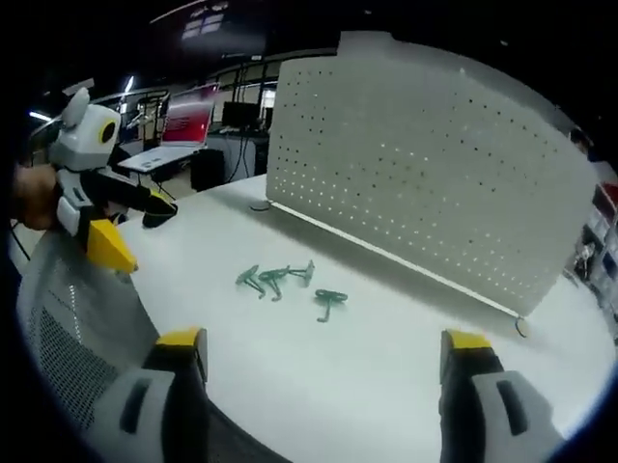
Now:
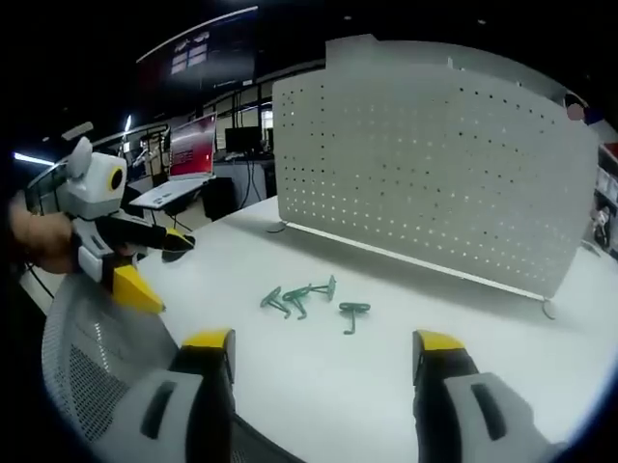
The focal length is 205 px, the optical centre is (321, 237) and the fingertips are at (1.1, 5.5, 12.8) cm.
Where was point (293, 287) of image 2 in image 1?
[270, 268]
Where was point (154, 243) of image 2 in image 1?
[136, 205]
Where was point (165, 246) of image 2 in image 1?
[147, 209]
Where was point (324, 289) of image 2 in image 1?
[302, 274]
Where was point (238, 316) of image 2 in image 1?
[213, 292]
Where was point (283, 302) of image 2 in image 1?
[259, 281]
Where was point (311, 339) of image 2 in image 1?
[284, 323]
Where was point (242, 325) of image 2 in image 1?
[216, 301]
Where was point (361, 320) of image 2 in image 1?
[337, 310]
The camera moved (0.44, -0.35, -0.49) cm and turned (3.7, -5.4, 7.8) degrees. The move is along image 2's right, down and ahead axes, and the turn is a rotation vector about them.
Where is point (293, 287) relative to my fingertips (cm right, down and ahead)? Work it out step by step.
Same point in image 1: (270, 268)
Lens distortion: small
Corrected for the turn = (270, 268) rotated by (-3.7, 5.4, -7.8) degrees = (295, 286)
Disparity in x = 295 - 293 = 2 px, too small to triangulate
Depth ≈ 32.5 cm
Right of the camera ≈ -4.6 cm
Down from the camera ≈ 8.3 cm
Offset = (right, down, depth) - fingertips = (-4.6, 8.3, 32.5) - (1.1, 5.5, 12.8) = (-5.7, 2.8, 19.7) cm
If I closed now, would that point be between the fingertips? no
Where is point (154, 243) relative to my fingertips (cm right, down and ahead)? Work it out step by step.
Same point in image 1: (136, 205)
Lens distortion: too large to triangulate
Depth ≈ 20.3 cm
Right of the camera ≈ -22.1 cm
Down from the camera ≈ 0.9 cm
Offset = (right, down, depth) - fingertips = (-22.1, 0.9, 20.3) - (1.1, 5.5, 12.8) = (-23.2, -4.6, 7.5) cm
If I closed now, would that point be between the fingertips? no
